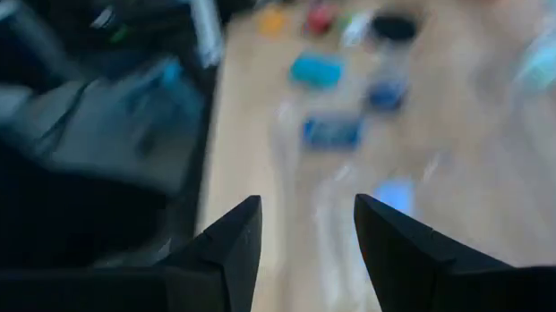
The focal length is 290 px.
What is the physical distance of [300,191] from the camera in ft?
0.960

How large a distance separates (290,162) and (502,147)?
0.204m

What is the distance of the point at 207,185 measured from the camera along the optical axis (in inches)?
12.82

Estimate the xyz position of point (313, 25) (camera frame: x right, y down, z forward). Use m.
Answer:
(0.053, -0.193, 0.423)

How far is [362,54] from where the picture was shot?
37.2 centimetres

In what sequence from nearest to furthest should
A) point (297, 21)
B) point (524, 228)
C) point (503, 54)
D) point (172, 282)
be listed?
point (172, 282) → point (524, 228) → point (503, 54) → point (297, 21)

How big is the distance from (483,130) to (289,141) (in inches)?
7.74

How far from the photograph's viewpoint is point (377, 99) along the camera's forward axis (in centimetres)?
32.8

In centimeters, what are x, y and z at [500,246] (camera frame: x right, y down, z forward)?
(17.7, 7.2, 22.2)

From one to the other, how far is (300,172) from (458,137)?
6.37 inches

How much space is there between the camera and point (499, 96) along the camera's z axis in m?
0.291

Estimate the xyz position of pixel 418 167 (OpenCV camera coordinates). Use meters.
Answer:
(0.136, 0.011, 0.274)

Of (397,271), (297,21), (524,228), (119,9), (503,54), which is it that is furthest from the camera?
(119,9)

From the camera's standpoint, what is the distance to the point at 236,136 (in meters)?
0.353

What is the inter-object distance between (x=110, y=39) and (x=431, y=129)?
568 millimetres

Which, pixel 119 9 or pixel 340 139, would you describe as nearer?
pixel 340 139

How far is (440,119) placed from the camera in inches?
11.62

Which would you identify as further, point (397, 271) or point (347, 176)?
point (347, 176)

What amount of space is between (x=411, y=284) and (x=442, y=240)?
0.013 m

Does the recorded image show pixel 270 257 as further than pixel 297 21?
No

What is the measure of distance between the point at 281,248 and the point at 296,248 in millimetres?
14

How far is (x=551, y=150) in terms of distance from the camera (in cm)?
25.0

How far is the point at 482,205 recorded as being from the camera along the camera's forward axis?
242 millimetres
